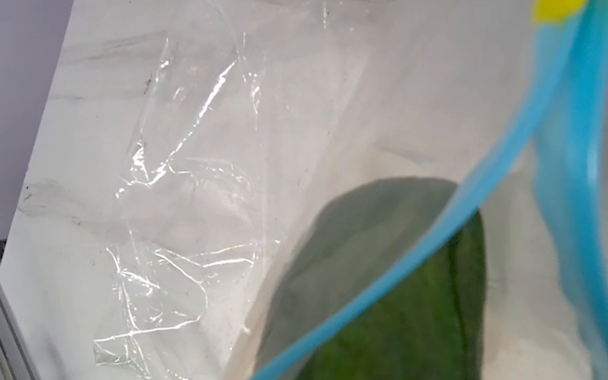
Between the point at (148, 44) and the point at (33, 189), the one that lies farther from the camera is the point at (33, 189).
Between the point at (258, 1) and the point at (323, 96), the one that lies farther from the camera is the point at (258, 1).
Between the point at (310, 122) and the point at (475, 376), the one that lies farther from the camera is the point at (310, 122).
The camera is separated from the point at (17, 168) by 56.3 centimetres.
